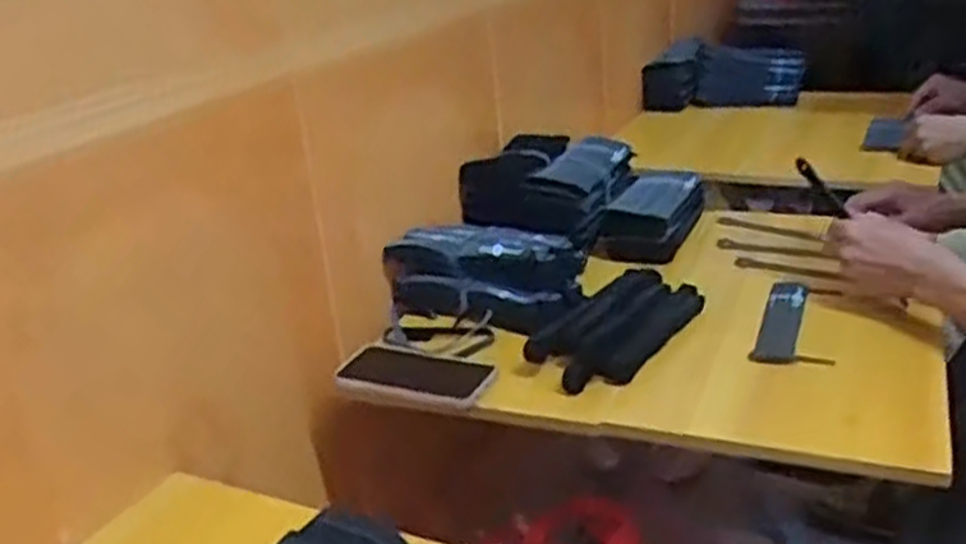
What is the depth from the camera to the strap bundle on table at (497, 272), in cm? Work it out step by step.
Opposite edges: (384, 262), (583, 295)
Actual span parallel to the image plane: about 24.3 cm
Span in pixels = sqrt((583 - 384)^2 + (295 - 262)^2) = 202 px
Focal length: about 910 px
Depth = focal length * actual span / span in pixels = 910 * 24.3 / 202 = 109.5 cm
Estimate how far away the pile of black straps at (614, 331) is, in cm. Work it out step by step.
Opposite edges: (561, 384), (697, 291)
Actual span parallel to the image plane: about 18.1 cm
Span in pixels = sqrt((697 - 561)^2 + (384 - 291)^2) = 165 px
Depth = focal length * actual span / span in pixels = 910 * 18.1 / 165 = 99.8 cm
